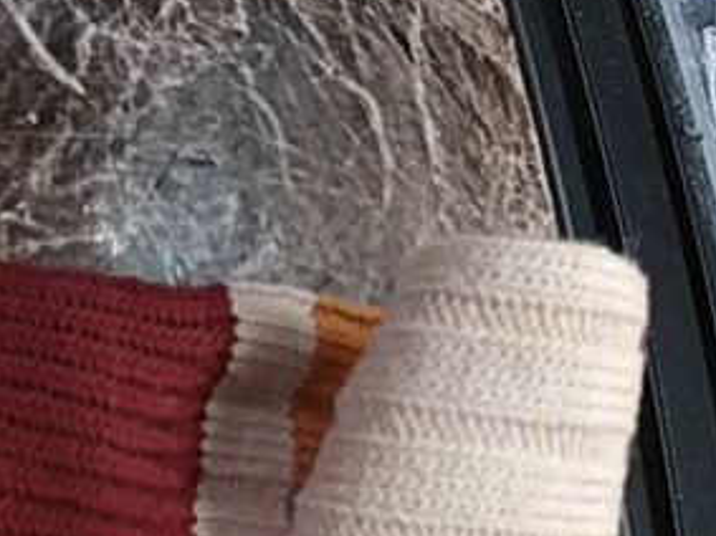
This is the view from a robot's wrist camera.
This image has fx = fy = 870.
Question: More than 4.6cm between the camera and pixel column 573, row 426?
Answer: yes

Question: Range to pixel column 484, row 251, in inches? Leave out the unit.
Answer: 3.6

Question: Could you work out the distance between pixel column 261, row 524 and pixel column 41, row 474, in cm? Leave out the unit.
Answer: 2.6

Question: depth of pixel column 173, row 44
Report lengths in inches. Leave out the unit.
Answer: 4.6

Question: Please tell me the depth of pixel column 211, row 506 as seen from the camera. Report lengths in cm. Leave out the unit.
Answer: 9.4

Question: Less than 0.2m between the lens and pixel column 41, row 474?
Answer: yes

